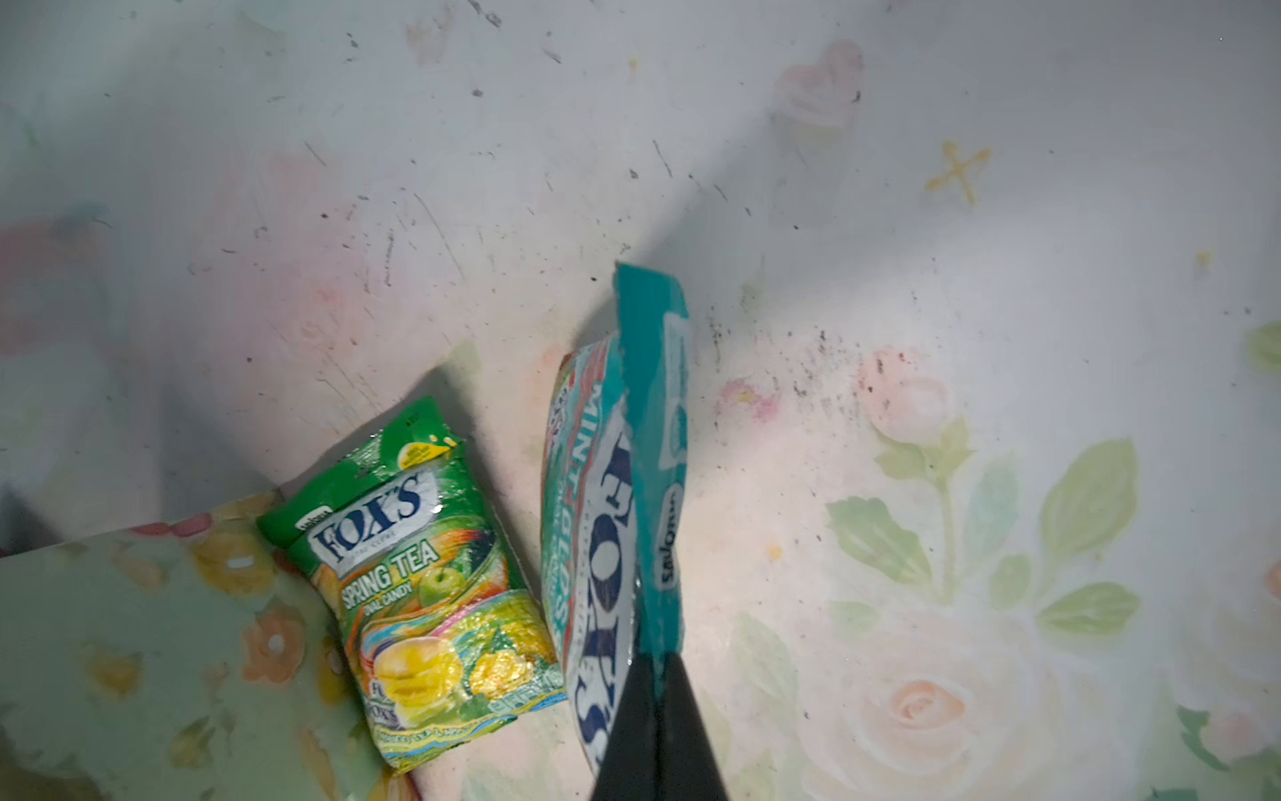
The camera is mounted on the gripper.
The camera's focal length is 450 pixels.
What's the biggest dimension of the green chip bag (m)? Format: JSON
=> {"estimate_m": 0.153}
